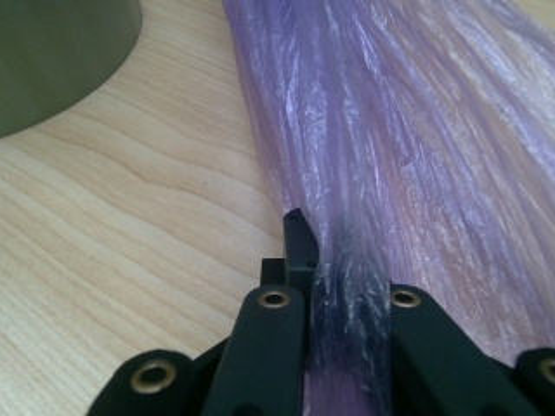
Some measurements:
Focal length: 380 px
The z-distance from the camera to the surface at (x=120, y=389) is 2 inches.
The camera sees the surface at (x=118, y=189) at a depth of 6 inches.
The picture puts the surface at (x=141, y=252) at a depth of 5 inches.
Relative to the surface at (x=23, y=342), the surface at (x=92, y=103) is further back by 2 inches.
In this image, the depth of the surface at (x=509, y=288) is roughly 4 inches.
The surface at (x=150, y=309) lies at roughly 5 inches from the camera.
